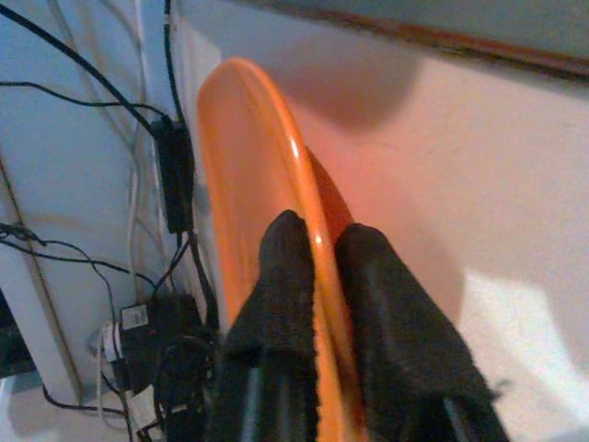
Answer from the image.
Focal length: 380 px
Depth reading at the spot at pixel (352,427) (inches)? Use a full sentence.
The depth of the spot at pixel (352,427) is 2.9 inches.
I'd like the distance from the camera to the spot at pixel (556,221). I need it in inches. Use a full sentence.
The distance from the camera to the spot at pixel (556,221) is 2.7 inches.
Which is more close to camera, the spot at pixel (201,410) or the spot at pixel (28,401)? Use a full sentence.
The spot at pixel (201,410) and the spot at pixel (28,401) differ in depth, and the closer of them is the spot at pixel (201,410).
In three-dimensional space, how far apart are the spot at pixel (201,410) and the spot at pixel (352,427) (inches)? Use a full sentence.
The spot at pixel (201,410) and the spot at pixel (352,427) sit about 14.5 inches from each other.
How far is the spot at pixel (24,319) from where the picture was taken (inches)? Use a full sentence.
Looking through the camera, the spot at pixel (24,319) is about 19.2 inches away.
Give me the depth of the spot at pixel (298,327). I need it in inches. Use a full sentence.
In camera coordinates, the spot at pixel (298,327) has a depth of 2.5 inches.
depth from camera for the spot at pixel (69,249)
I need it in inches. Use a full sentence.
In camera coordinates, the spot at pixel (69,249) has a depth of 18.5 inches.
